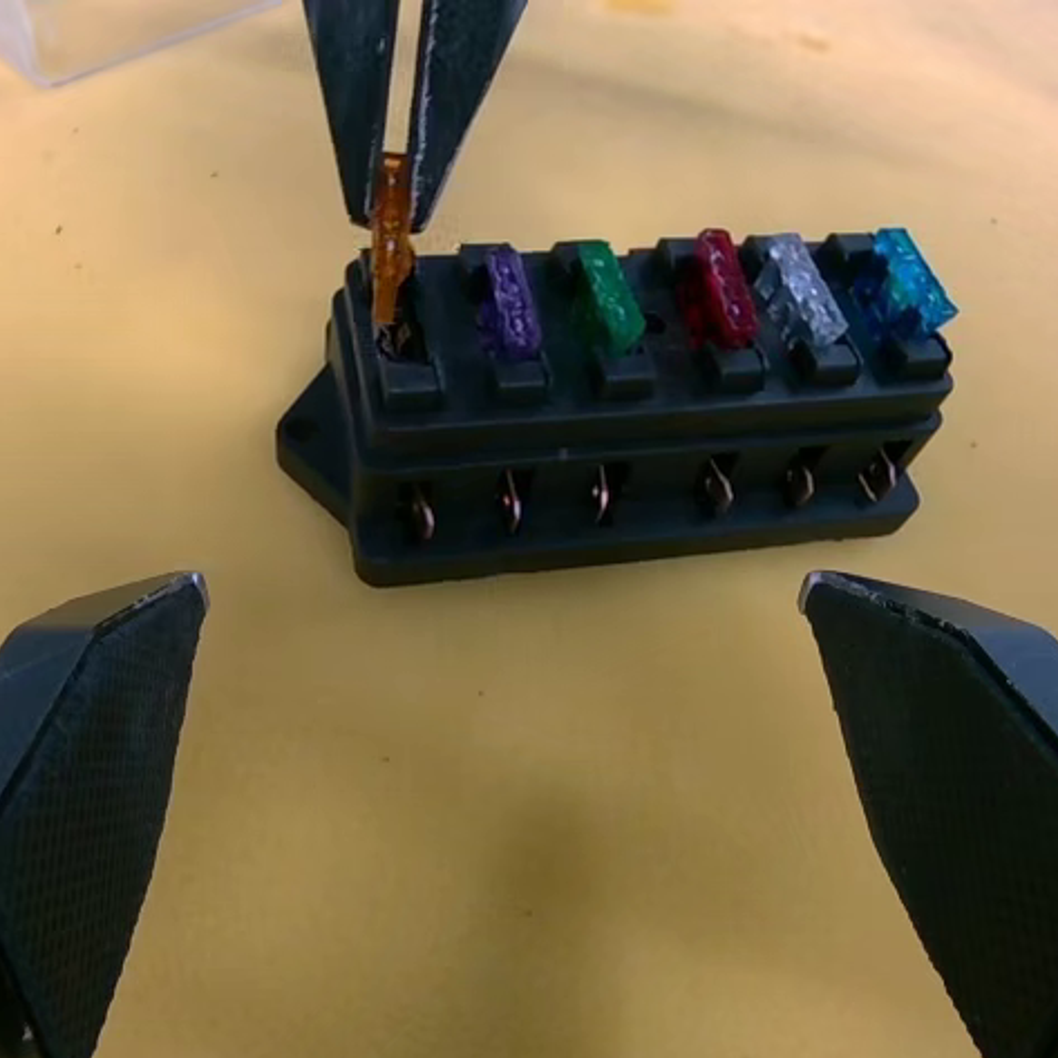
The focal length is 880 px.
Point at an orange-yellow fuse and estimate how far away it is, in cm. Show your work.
Position in the image: (394, 238)
Edges: (392, 153), (392, 327)
Size in pixels = 327 - 153 = 174 px
True size ≈ 2.4 cm
Depth = focal length · true size / size in pixels = 880 · 2.4 / 174 = 12.1 cm
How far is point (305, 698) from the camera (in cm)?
12.7
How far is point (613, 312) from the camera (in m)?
0.12
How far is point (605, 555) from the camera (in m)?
0.14
